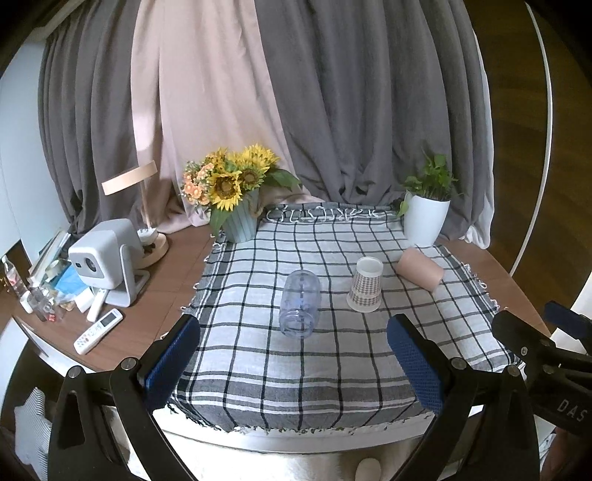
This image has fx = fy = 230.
Q1. Report the longest visible dimension of the patterned paper cup at (x=365, y=284). Measure in cm. Leave out the unit.
A1. 10.8

Q2. nearer the camera? the checked cloth at (x=296, y=370) or the pink cup at (x=420, y=268)
A2. checked cloth

Q3. Report the point-to-point distance between the white plant pot at (x=426, y=218) and the patterned paper cup at (x=365, y=284). Measure in cm. Leave out the unit.
A3. 32.0

Q4. the white plant pot at (x=426, y=218) vs the projector at (x=106, y=259), which is further away
A4. white plant pot

